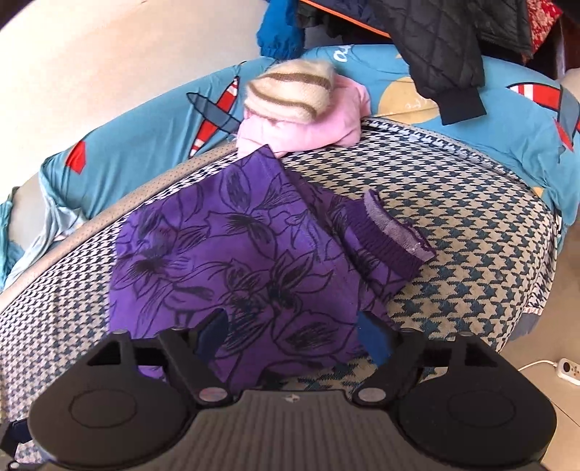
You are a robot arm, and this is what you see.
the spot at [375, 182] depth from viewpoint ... 322 mm
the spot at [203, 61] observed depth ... 505 mm
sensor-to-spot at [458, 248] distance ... 223 mm
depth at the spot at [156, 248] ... 250 mm
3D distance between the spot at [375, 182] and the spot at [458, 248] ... 141 mm
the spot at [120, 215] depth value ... 428 mm
